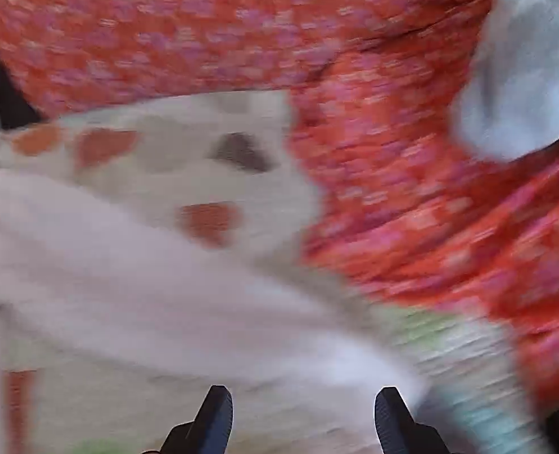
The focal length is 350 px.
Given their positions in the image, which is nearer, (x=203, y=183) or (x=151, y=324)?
(x=151, y=324)

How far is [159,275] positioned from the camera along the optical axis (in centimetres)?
27.9

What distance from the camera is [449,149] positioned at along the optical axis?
0.359 metres

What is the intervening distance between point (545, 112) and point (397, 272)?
0.660ft

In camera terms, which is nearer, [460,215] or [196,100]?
[460,215]

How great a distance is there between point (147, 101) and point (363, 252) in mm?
390

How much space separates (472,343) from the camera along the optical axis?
0.272 meters

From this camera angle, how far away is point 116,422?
0.187 meters

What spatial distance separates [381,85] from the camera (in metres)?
0.430

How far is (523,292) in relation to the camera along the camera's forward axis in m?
0.260

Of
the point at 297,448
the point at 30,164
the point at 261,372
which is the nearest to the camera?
the point at 297,448

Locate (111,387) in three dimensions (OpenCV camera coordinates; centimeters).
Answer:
(-12.2, 10.6, 20.5)

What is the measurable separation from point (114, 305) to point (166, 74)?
364mm

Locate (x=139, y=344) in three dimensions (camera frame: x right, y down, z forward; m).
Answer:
(-0.106, 0.083, 0.234)

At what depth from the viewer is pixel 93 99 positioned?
0.454 meters

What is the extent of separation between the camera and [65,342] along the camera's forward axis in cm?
22.0

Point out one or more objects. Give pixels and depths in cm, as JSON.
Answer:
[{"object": "orange cloth", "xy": [478, 197], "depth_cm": 31.3}]

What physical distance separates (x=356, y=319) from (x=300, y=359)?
63 mm
